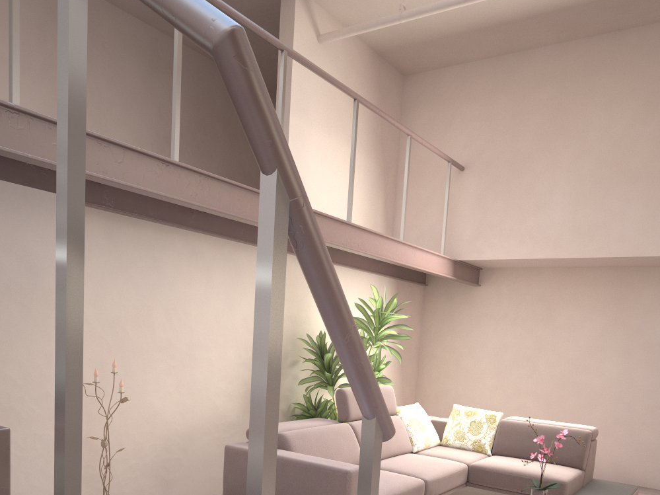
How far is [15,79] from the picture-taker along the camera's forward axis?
287cm

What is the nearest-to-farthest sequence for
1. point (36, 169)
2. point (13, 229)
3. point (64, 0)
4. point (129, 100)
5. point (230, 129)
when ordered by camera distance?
point (64, 0) → point (13, 229) → point (36, 169) → point (129, 100) → point (230, 129)

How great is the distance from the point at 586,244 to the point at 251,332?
3.30 m

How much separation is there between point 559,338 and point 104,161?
5.06 m

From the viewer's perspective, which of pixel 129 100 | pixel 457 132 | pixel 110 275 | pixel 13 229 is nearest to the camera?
pixel 13 229

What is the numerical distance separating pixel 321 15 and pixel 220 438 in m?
3.89

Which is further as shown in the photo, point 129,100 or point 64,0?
point 129,100

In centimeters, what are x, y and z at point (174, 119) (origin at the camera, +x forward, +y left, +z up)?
(358, 85, 66)

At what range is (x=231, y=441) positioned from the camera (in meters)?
4.70

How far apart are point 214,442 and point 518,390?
369cm

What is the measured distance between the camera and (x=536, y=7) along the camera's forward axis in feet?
19.1

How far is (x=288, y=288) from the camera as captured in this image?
17.7ft

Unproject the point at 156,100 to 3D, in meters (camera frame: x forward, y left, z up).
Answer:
(6.69, 1.74, 1.42)

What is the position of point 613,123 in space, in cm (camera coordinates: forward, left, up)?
(592, -261, 110)

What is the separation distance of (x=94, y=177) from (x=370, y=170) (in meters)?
3.98

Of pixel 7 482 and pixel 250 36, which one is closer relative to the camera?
pixel 7 482

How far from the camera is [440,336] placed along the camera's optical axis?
7272 mm

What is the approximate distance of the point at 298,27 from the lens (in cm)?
583

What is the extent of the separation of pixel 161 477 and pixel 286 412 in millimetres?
1439

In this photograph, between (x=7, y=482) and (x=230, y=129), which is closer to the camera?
(x=7, y=482)

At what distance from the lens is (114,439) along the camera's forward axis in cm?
384

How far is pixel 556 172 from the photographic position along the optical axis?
6.15 metres

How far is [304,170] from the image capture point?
5809 mm
